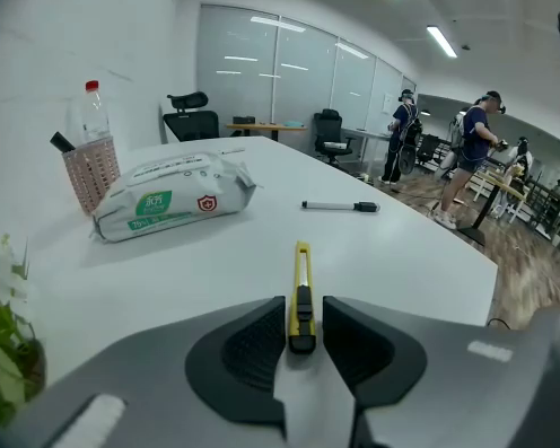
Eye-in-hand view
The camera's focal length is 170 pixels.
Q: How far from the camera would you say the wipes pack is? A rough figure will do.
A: The camera's distance to the wipes pack comes out to 0.16 m.
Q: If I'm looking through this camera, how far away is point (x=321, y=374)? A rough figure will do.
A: The scene depth at point (x=321, y=374) is 0.08 m.
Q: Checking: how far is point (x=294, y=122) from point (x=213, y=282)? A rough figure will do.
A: The distance from point (x=294, y=122) to point (x=213, y=282) is 1.99 m.
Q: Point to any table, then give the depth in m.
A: (x=412, y=261), 0.14 m
